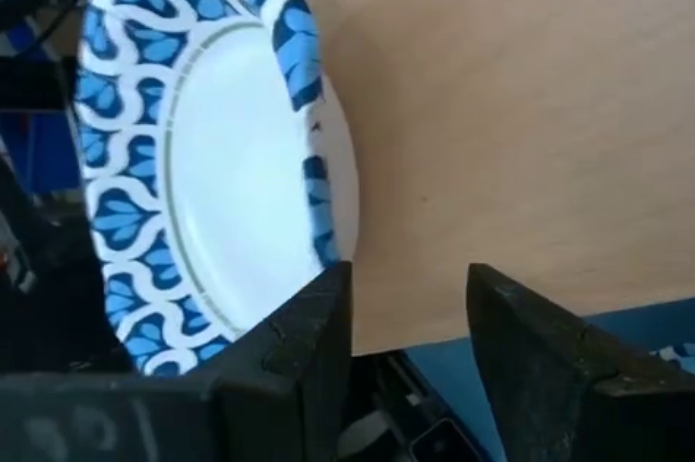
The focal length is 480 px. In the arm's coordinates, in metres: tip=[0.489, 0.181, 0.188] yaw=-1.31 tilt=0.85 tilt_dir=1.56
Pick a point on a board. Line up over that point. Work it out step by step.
Board: pixel (552, 127)
Where the gripper would land: (495, 256)
Error right in the picture ≈ 0.015 m
Error up in the picture ≈ 0.034 m
Picture right, in the arm's axes = (cos(yaw), sin(yaw)) = (cos(-1.31), sin(-1.31)) = (0.258, -0.966)
Picture up, in the arm's axes = (-sin(yaw), cos(yaw)) = (0.966, 0.258)
Move = error right × picture right + error up × picture up = 0.015 × (0.258, -0.966) + 0.034 × (0.966, 0.258) = (0.037, -0.006) m
Target = tip + move = (0.489, 0.181) + (0.037, -0.006) = (0.526, 0.175) m
Length of the move = √(0.037² + (-0.006)²) = 0.037 m
Lined up before the move (within 0.02 m)? 0.037 ≥ 0.02, so no
